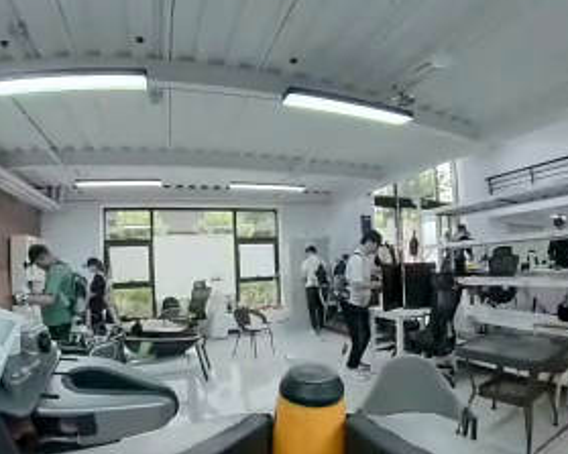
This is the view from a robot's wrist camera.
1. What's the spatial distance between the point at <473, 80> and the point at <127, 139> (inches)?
151.2 in.
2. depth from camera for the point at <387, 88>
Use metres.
2.778 m.
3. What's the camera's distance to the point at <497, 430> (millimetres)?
1613 mm.
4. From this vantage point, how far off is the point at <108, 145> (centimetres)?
370.8 cm.
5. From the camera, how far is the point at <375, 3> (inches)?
69.6 in.
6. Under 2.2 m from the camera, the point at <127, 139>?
No.
